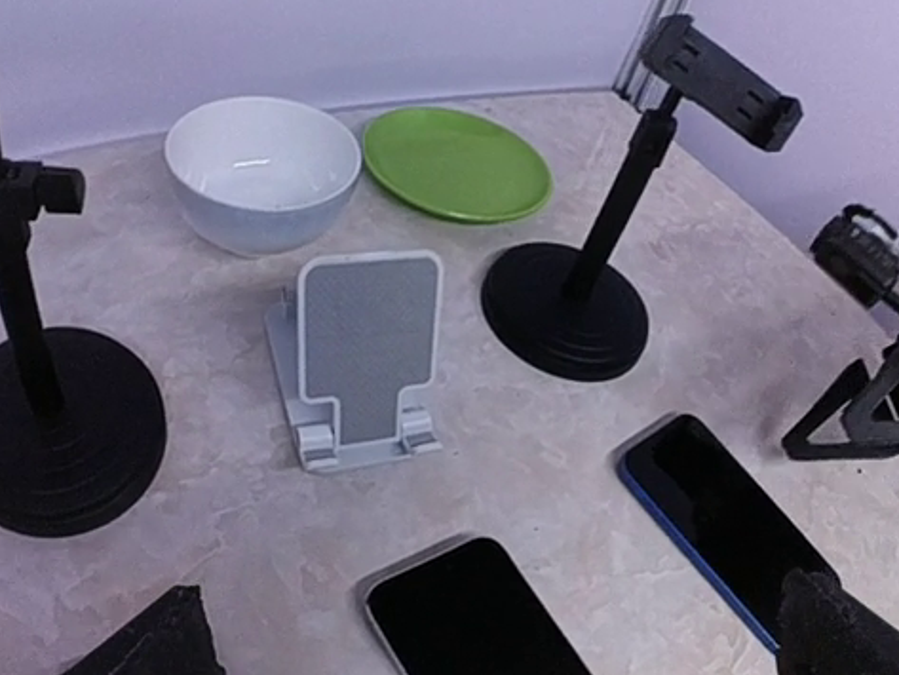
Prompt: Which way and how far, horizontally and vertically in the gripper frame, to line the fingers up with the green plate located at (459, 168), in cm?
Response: Left: 2.2 centimeters / down: 5.2 centimeters

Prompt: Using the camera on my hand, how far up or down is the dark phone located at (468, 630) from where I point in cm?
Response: Down: 15.5 centimeters

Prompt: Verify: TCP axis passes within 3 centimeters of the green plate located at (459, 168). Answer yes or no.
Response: No

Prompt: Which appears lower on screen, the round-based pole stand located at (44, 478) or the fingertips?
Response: The fingertips

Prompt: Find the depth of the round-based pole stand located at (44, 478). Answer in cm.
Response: 23.5 centimeters

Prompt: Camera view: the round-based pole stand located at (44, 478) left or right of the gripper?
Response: Left

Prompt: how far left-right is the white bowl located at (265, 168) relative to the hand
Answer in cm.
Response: Left: 14.3 centimeters

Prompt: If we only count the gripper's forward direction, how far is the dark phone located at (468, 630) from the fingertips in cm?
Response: 10.9 centimeters

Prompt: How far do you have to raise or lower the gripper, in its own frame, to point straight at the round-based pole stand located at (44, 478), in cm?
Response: Down: 8.7 centimeters

